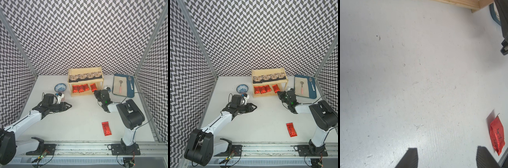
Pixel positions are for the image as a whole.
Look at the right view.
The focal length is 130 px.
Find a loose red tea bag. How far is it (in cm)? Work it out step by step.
Location: (496, 134)
Edge pixels: (495, 118), (499, 155)
Span in the image = √((499 − 495)² + (155 − 118)²) = 37 px
True span ≈ 10.4 cm
Depth = focal length × true span ÷ span in the image = 130 × 10.4 ÷ 37 = 36.5 cm
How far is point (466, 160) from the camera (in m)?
0.290
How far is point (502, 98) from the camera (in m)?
0.454
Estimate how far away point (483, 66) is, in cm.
38.3
